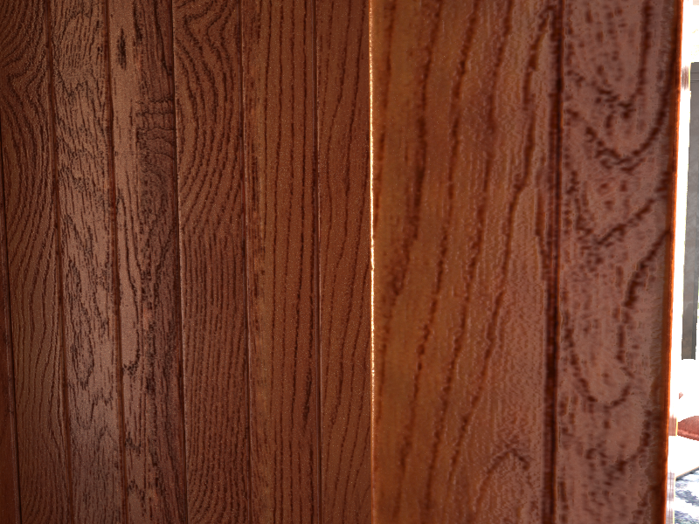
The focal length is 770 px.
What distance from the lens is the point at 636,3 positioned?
0.35 m

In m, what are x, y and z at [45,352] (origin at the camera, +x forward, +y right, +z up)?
(1.32, -0.51, -0.15)

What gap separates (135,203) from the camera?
1.21 m

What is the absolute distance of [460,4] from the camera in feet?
1.26

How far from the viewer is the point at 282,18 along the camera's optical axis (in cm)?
108

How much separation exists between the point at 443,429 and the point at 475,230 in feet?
0.35

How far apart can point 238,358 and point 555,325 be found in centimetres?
83

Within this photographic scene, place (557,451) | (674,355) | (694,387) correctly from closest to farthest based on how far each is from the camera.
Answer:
(557,451)
(674,355)
(694,387)

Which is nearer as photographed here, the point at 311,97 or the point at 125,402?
the point at 311,97

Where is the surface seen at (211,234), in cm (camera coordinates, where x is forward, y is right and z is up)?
(116, -21, 4)

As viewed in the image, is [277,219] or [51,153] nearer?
[277,219]

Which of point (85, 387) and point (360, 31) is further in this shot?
point (85, 387)

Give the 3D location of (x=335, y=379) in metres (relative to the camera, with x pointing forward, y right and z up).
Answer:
(1.10, -0.02, -0.17)

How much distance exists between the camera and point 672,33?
35cm

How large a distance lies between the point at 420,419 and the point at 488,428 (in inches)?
1.5

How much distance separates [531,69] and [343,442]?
814 millimetres

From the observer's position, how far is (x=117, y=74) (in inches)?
47.4

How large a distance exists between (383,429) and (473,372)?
6 centimetres

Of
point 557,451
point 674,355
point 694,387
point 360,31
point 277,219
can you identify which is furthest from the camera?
point 694,387

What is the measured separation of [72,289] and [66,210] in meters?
0.13

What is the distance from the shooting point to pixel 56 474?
1.33m

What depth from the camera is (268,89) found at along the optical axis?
3.61 ft

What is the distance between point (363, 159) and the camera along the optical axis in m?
1.05
